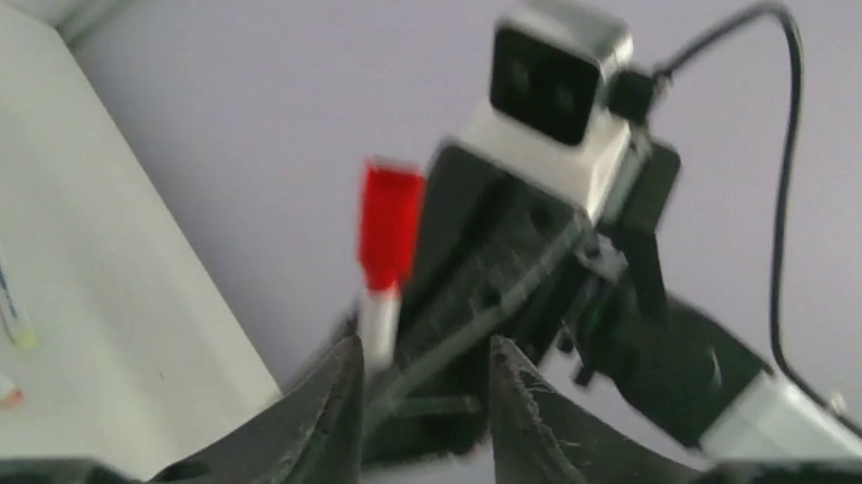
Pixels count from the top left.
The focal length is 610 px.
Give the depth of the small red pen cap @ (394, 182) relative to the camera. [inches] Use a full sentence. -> The small red pen cap @ (394, 182) lies at roughly 5.4 in from the camera.
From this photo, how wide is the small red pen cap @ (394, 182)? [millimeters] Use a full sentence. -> Side to side, the width of the small red pen cap @ (394, 182) is about 13 mm.
